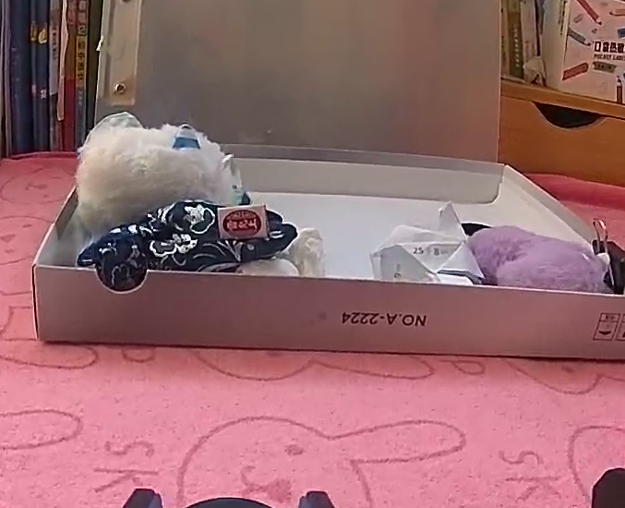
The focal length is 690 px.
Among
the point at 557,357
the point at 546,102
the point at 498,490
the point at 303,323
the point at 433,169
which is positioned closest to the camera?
the point at 498,490

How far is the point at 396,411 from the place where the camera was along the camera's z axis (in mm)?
258

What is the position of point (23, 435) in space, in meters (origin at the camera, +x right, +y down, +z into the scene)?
(-0.099, 0.061, 0.218)

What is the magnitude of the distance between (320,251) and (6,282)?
0.515 ft

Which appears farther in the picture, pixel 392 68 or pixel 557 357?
pixel 392 68

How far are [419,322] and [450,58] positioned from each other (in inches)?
12.23

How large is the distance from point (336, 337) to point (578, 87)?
0.417 metres

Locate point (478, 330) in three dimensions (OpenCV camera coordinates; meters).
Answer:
(0.073, 0.032, 0.297)

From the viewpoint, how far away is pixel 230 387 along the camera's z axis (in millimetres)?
261

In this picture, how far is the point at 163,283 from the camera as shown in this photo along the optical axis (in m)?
0.270

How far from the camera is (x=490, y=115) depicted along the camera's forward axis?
1.755 ft

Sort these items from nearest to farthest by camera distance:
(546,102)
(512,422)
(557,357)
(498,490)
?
1. (498,490)
2. (512,422)
3. (557,357)
4. (546,102)

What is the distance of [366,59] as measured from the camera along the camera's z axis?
0.529 metres

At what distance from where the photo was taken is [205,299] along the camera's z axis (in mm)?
275

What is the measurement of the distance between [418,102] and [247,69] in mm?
134

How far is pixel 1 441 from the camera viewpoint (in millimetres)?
213

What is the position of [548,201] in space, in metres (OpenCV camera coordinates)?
(0.158, -0.038, 0.443)

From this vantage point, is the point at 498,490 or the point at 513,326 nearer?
the point at 498,490

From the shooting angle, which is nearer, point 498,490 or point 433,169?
point 498,490

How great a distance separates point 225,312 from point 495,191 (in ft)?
0.985

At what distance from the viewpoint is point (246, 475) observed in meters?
0.215

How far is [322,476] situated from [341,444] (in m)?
0.019

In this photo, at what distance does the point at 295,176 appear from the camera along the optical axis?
48.6 centimetres
